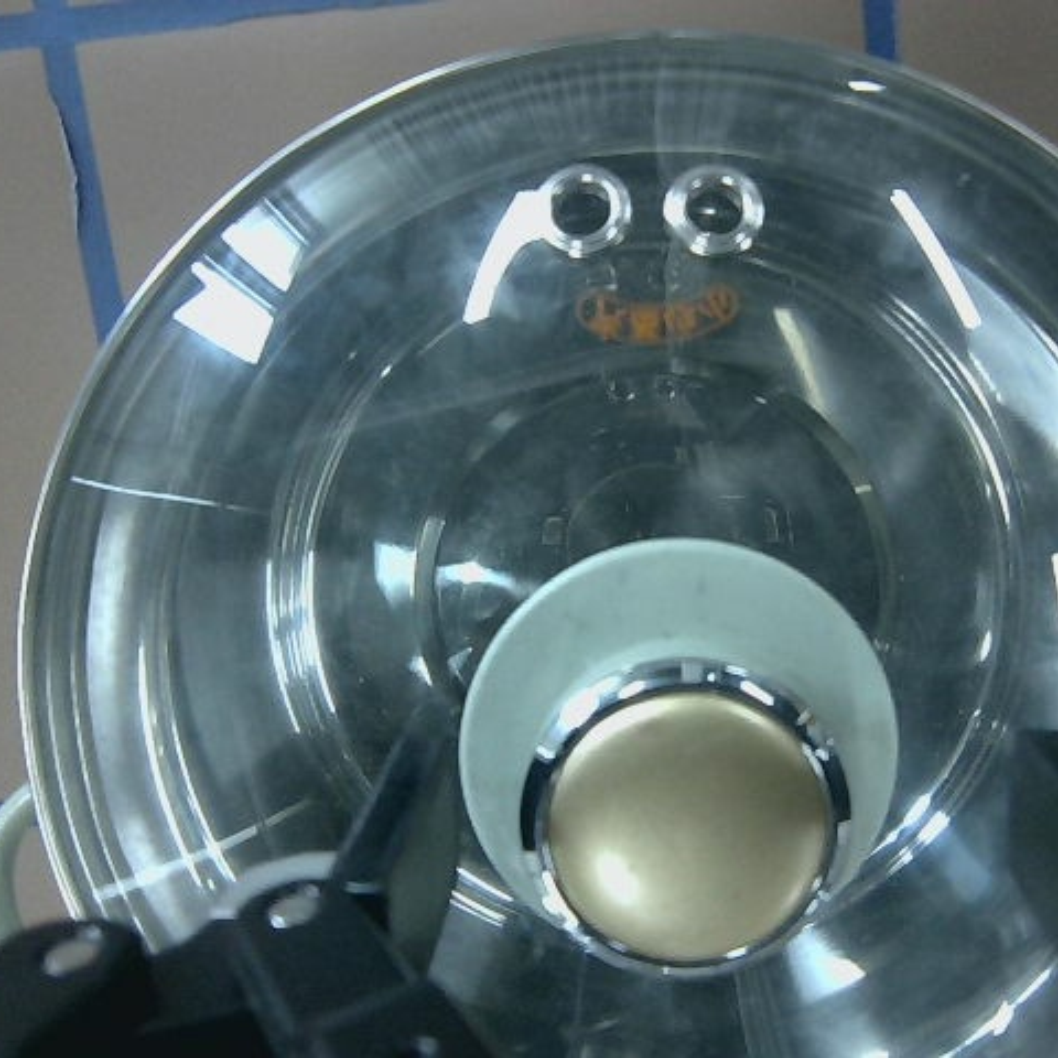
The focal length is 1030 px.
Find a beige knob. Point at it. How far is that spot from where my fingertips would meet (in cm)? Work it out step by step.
Where the fingertips would meet: pixel (731, 775), depth: about 15.9 cm
Beige knob: pixel (686, 832), depth: about 13.5 cm
Forward = object depth - fingertip depth = 13.5 - 15.9 = -2.4 cm
Right of the fingertips: about -0.8 cm
Down from the fingertips: about 0.2 cm
Distance = sqrt(forward^2 + right^2 + down^2) = sqrt((-2.4)^2 + (-0.8)^2 + 0.2^2) = 2.5 cm
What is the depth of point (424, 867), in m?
0.128
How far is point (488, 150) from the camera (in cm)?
17.2
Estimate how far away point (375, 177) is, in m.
0.172
